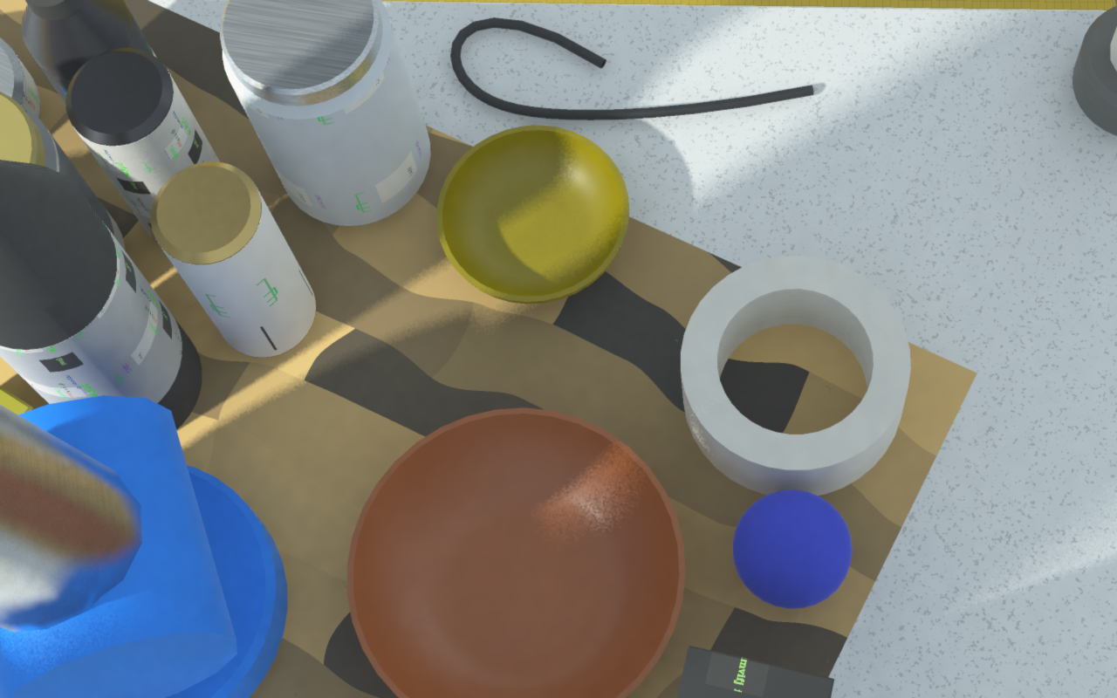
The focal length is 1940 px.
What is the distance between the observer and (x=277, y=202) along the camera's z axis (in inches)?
41.67

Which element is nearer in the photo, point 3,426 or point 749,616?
point 3,426

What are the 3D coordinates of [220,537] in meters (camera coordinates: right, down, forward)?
(-0.167, 0.093, 0.957)

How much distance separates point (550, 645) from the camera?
37.60 inches

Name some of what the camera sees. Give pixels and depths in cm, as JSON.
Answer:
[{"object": "can", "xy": [135, 125], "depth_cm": 93.0}]

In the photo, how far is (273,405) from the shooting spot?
1.017 metres

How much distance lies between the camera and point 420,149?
1027 mm

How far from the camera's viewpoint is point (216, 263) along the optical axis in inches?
35.67

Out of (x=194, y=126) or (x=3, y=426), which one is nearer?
(x=3, y=426)

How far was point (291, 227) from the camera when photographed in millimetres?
1053

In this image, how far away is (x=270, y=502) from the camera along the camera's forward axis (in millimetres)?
998

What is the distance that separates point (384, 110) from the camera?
3.137ft

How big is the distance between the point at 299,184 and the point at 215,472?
155mm

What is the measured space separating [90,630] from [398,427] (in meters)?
0.230

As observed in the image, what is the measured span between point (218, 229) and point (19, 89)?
222 millimetres

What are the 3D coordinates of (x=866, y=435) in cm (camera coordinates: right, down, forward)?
(14.8, 4.2, 93.3)

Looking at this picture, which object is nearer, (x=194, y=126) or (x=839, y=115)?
(x=194, y=126)

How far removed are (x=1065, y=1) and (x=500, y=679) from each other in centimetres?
130.3
